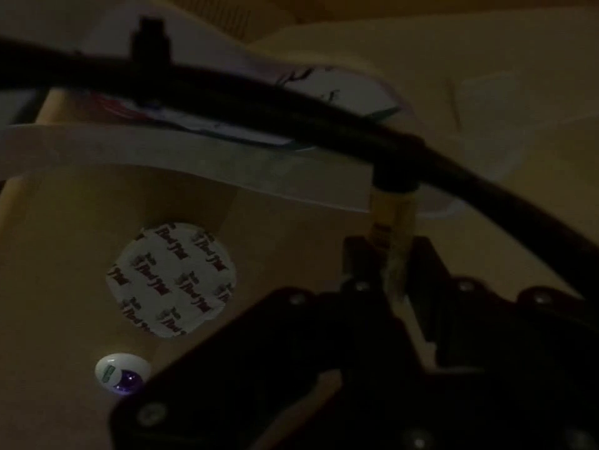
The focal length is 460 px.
**Question:** Compare the depth of the spot at (68, 184) and the spot at (587, 169). Which is farther?
**Answer:** the spot at (587, 169)

**Question:** For this image, is the spot at (386, 250) less than 7 cm away from the camera? Write 1 for yes and 0 for no.
**Answer:** 0

**Question:** So how far is the spot at (5, 245) from the spot at (386, 250)? Round it.
**Answer:** approx. 39 cm

**Question:** How far would I have to move to get from the spot at (68, 184) to the spot at (523, 268) in a straight line? Round it.
**Answer:** approx. 58 cm

